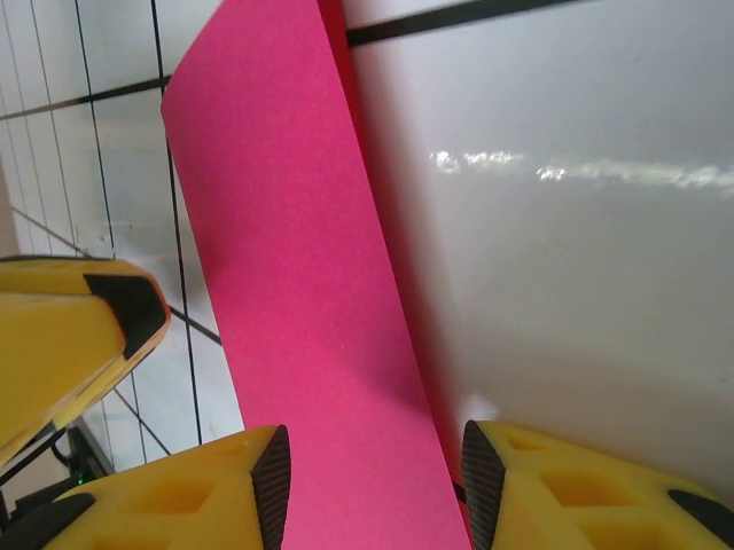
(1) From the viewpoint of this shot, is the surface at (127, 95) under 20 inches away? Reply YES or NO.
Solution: YES
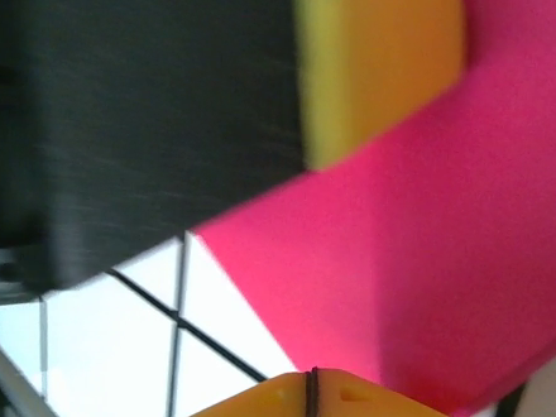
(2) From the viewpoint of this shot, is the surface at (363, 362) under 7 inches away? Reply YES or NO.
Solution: YES
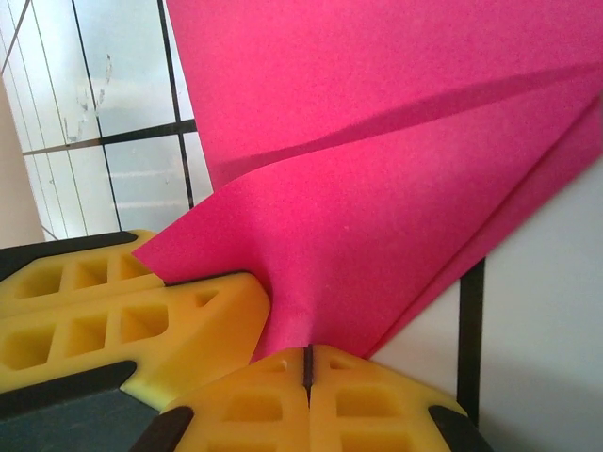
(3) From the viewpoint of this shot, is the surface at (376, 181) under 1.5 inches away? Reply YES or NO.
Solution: NO
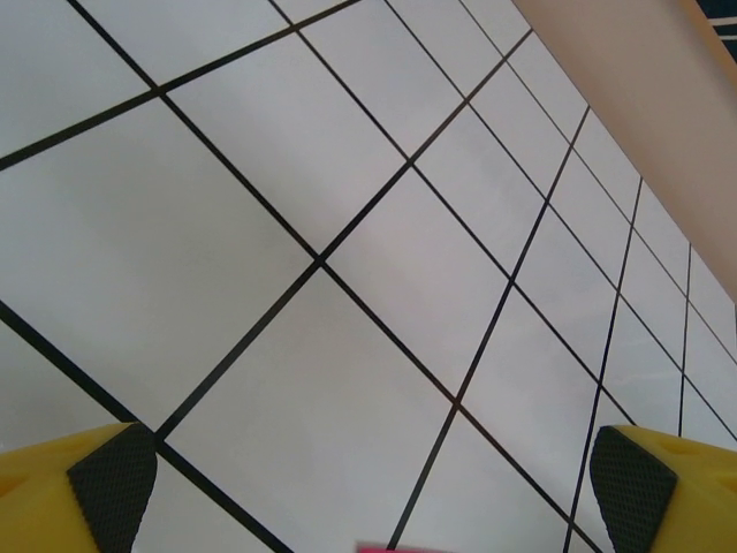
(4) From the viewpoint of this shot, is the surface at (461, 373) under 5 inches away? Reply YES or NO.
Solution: NO
